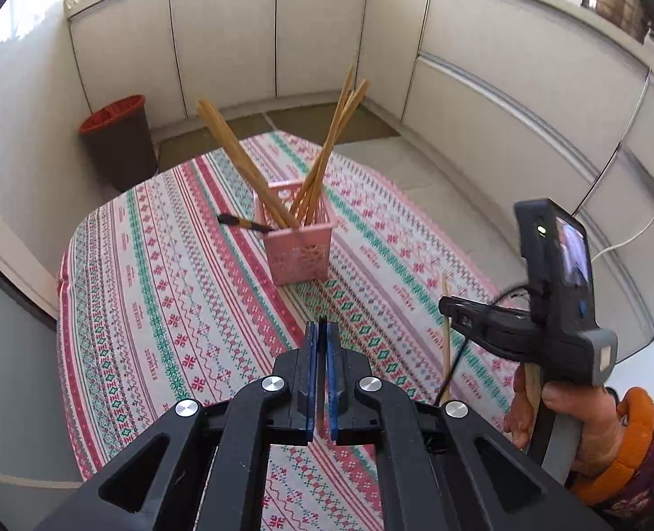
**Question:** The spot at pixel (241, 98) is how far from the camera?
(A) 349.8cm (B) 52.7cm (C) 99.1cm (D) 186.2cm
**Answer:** C

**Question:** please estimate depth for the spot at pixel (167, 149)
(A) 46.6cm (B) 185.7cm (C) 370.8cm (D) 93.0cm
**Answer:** D

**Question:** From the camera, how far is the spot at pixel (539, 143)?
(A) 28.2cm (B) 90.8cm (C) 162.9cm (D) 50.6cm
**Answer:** D

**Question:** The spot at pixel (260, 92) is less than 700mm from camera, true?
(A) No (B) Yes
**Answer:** A

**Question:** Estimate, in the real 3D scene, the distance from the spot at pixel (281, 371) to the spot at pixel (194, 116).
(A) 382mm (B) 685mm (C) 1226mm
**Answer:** C

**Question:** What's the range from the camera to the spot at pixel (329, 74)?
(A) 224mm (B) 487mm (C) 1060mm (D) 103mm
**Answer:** C

